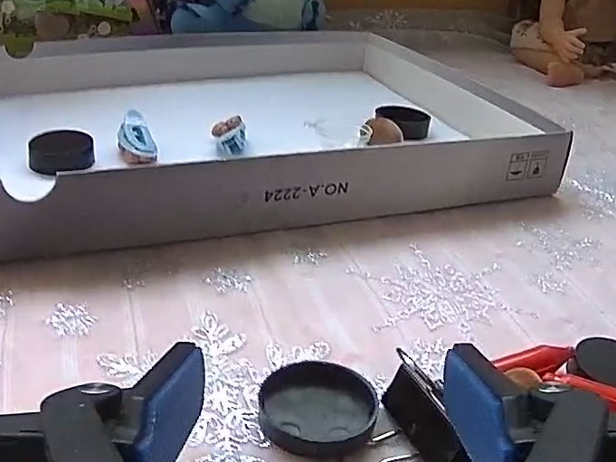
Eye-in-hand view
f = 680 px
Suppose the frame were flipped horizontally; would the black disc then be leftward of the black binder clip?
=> no
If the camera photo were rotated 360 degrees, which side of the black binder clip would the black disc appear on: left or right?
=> left
